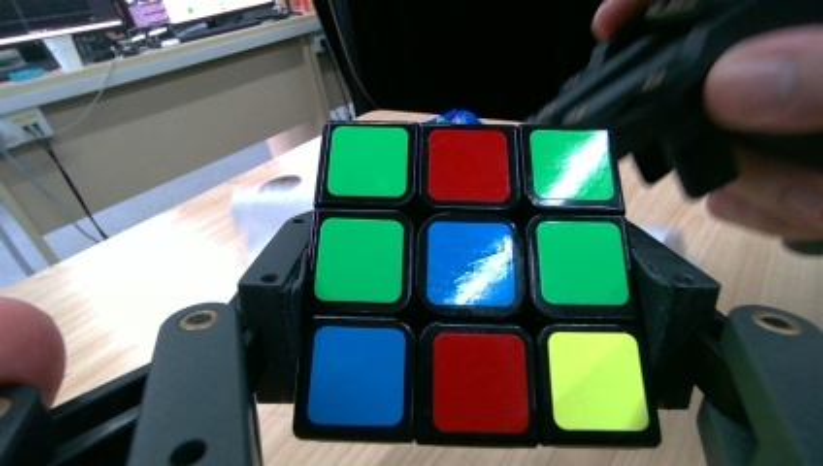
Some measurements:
Q: Distance of the scrambled colour cube @ <472, 282> from the lens (m)? Leave out the unit.
A: 0.075
Q: What would you say the width of the scrambled colour cube @ <472, 282> is (m)? Leave out the unit.
A: 0.057
